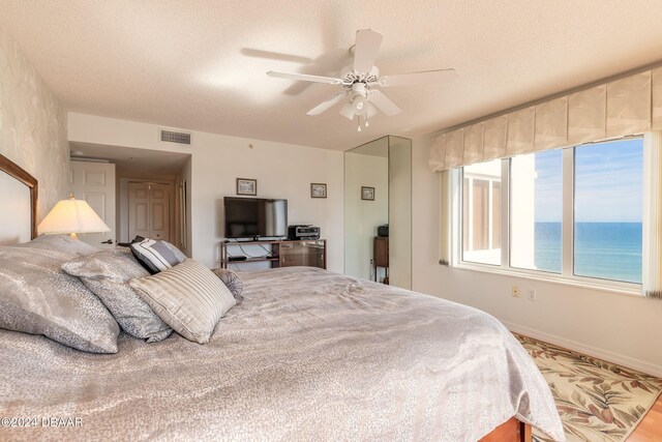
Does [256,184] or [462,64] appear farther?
[256,184]

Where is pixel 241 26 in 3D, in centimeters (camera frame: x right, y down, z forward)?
(-55, -120, 184)

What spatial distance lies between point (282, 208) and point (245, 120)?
1.36 m

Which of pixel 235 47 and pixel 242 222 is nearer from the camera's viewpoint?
pixel 235 47

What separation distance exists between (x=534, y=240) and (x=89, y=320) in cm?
371

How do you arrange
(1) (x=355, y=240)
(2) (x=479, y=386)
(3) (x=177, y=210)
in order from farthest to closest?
(3) (x=177, y=210)
(1) (x=355, y=240)
(2) (x=479, y=386)

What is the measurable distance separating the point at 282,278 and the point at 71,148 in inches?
138

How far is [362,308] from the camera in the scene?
4.95 feet

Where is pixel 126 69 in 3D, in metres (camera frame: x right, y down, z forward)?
(-1.60, -1.18, 2.34)

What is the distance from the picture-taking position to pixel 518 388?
1255 millimetres

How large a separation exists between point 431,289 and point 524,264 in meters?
1.22

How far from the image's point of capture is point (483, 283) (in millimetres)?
3502

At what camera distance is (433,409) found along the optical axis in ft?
3.29

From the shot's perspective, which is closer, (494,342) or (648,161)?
(494,342)

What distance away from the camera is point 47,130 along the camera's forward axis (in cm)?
259

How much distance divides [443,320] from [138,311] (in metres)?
1.21

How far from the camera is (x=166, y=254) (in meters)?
1.45

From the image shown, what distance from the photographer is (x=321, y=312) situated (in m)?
1.43

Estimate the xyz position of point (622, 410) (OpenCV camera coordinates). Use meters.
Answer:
(1.81, 1.18, 1.86)

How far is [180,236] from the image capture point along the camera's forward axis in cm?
532

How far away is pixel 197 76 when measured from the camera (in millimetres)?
2445

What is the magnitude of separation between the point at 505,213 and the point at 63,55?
13.9ft

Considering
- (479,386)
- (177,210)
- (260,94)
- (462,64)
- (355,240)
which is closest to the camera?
(479,386)
